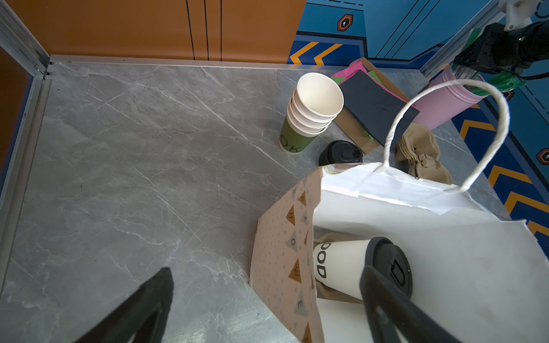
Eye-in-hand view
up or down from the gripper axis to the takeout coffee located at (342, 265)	down
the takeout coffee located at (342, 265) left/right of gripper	right
